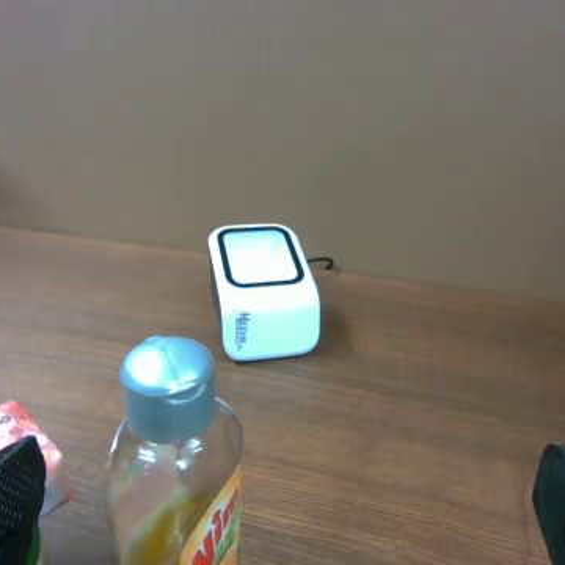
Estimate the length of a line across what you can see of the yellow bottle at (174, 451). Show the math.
Real span ≈ 4.7 cm
Opposite edges: (111, 450), (240, 453)
Span in the image = √((240 - 111)² + (453 - 450)²) = 129 px
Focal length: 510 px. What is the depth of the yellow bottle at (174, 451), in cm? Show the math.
Distance from the camera = focal length × real span / span in the image = 510 × 4.7 / 129 = 18.6 cm
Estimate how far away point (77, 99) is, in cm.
63.6
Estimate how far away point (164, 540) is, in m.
0.180
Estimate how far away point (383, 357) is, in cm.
47.5
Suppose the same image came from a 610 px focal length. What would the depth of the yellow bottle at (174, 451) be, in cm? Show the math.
Distance from the camera = focal length × real span / span in the image = 610 × 4.7 / 129 = 22.2 cm
